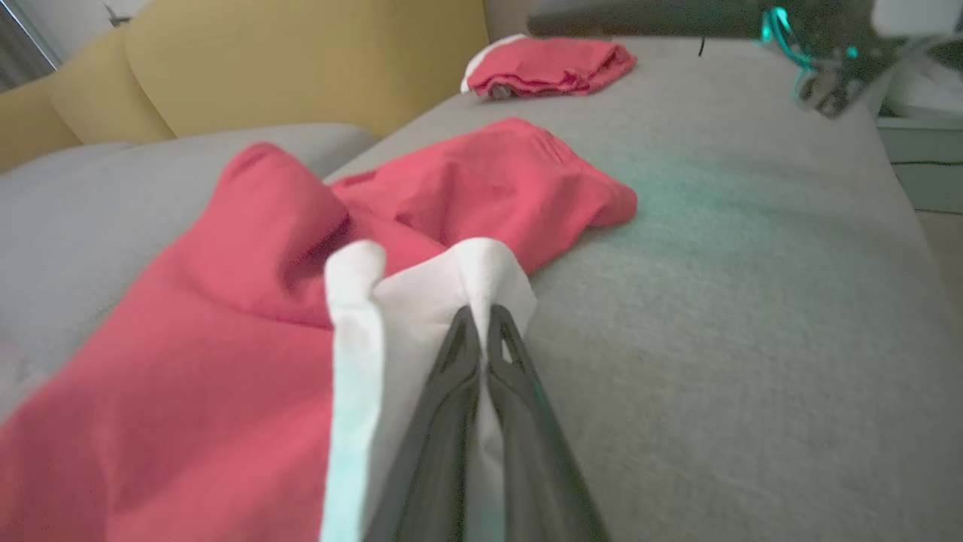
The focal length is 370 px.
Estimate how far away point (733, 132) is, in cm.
26.9
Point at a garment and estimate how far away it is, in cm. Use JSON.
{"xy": [530, 66], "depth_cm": 39.1}
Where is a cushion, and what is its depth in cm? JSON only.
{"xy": [743, 339], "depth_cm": 14.7}
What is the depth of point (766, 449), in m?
0.118
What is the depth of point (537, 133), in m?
0.235
